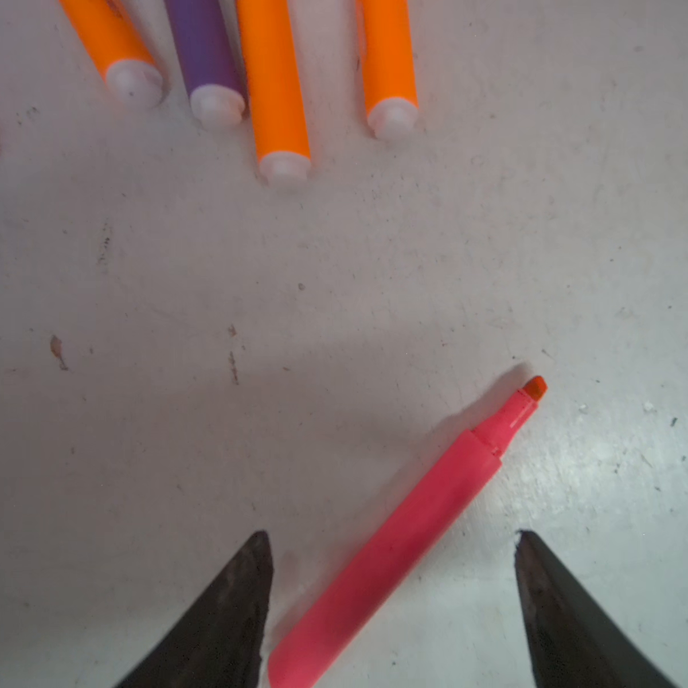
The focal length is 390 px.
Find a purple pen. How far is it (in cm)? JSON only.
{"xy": [211, 79], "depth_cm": 10.9}
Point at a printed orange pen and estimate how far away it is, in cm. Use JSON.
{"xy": [123, 61], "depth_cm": 10.8}
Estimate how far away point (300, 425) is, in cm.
12.5
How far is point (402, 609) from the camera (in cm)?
12.7
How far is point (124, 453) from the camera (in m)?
0.12
